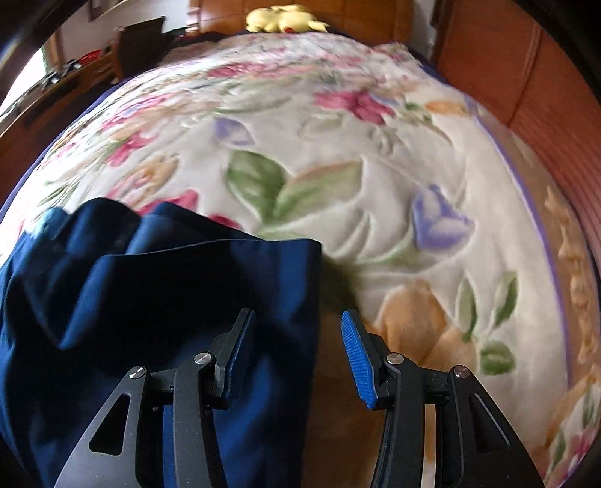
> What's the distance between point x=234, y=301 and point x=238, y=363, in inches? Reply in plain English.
2 inches
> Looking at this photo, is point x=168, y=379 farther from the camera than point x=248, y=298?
no
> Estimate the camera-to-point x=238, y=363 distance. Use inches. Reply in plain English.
3 inches or so.
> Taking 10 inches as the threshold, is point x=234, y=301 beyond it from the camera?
no
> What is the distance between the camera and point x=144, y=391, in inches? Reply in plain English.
2 inches or so.
